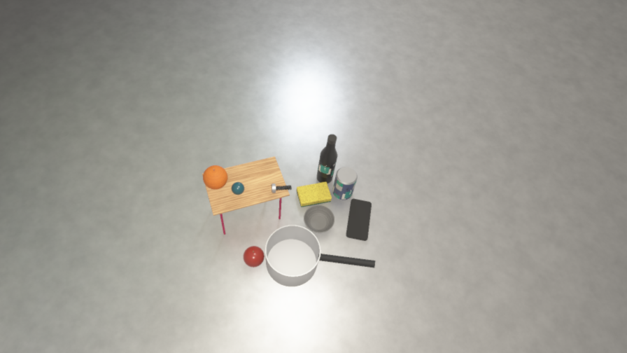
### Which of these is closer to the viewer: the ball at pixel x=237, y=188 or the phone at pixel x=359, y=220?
the ball

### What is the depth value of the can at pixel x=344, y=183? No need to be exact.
approximately 5ft

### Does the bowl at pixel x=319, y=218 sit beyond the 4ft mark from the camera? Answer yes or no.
yes

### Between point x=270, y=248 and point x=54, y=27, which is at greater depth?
point x=54, y=27

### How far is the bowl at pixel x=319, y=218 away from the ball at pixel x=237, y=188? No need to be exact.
approximately 1ft

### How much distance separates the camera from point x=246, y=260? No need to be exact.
approximately 4ft

